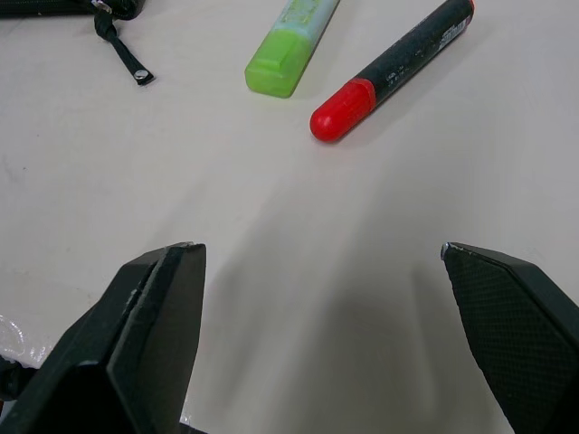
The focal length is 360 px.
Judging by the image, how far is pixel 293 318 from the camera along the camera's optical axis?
127mm

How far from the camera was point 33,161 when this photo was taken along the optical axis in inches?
7.10

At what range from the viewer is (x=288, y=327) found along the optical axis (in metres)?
0.126

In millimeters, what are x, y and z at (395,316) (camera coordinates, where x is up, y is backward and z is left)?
(-35, -125, -39)

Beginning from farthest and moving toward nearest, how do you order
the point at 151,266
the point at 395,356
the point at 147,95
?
the point at 147,95
the point at 395,356
the point at 151,266

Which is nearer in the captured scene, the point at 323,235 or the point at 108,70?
the point at 323,235

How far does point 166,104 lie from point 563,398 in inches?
7.69

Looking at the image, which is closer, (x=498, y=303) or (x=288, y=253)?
(x=498, y=303)

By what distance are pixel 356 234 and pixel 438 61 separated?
4.37 inches

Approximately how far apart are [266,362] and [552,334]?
0.275ft

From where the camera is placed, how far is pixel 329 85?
7.30 inches

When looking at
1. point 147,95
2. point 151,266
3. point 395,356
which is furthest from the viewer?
point 147,95

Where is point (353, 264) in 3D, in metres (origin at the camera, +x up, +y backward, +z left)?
(-0.018, -0.137, -0.026)

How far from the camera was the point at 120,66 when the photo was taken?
0.213 meters

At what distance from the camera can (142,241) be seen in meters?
0.149

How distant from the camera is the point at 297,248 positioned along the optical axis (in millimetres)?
142

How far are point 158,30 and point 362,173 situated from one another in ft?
0.554

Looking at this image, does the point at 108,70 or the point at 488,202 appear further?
the point at 108,70

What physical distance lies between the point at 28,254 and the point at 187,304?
0.111 metres

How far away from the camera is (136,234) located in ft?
0.496

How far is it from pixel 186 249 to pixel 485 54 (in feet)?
0.619

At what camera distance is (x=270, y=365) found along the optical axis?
119 millimetres

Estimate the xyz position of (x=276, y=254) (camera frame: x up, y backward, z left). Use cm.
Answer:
(-1.5, -14.1, 0.4)
